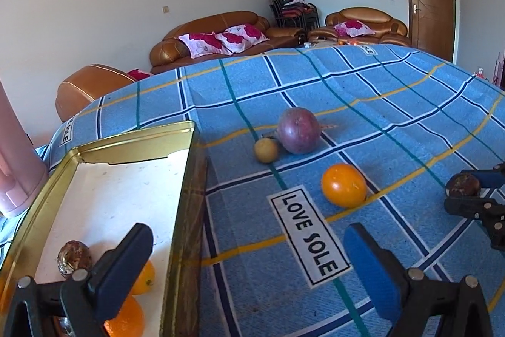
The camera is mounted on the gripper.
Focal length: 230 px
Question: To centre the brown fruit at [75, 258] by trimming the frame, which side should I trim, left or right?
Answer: right

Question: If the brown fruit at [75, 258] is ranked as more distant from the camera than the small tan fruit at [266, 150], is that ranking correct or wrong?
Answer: wrong

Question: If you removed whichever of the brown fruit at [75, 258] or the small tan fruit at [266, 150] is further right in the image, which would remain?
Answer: the brown fruit

